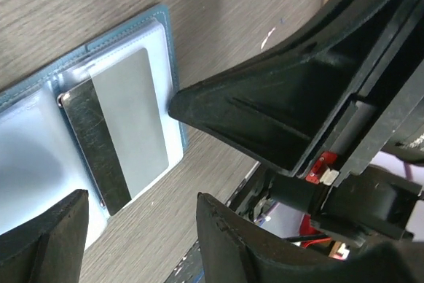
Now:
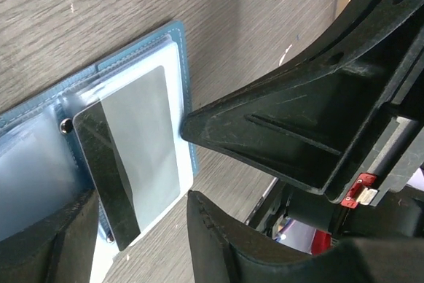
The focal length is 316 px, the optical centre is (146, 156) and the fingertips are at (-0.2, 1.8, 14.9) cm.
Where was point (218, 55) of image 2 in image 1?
[193, 37]
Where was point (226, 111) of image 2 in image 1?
[208, 92]
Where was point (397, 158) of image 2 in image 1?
[357, 143]
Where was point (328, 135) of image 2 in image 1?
[300, 120]
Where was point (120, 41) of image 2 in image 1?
[92, 22]
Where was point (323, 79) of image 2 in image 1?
[297, 68]
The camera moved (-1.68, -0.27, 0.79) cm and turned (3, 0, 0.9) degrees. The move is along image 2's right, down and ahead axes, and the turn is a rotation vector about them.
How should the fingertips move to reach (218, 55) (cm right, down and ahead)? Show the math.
In image 1: (193, 37)
Lens distortion: small
With the camera's turn undone = (193, 37) rotated by (-3, 0, -0.9) degrees = (190, 55)
Shift in x = 190 - 218 = -28 px
Pixels from centre = 190 - 146 = 44 px
Depth = (focal length × move right - pixels from centre × move ahead) / shift = (316 × (-1.68) - 44 × 0.79) / (-28) = (-530.88 - 34.76) / (-28) = -565.64 / (-28) = 20.2 cm
Right of the camera = (x - centre x) × depth / focal length = (218 - 146) × 20.2 / 316 = 4.6 cm
Down from the camera = (y - centre y) × depth / focal length = (55 - 156) × 20.2 / 316 = -6.5 cm
From the fingertips = (right, down, depth) - fingertips = (4.6, -6.5, 20.2) - (-0.2, 1.8, 14.9) = (4.8, -8.3, 5.3) cm
Would closing now pinch that exact spot? no
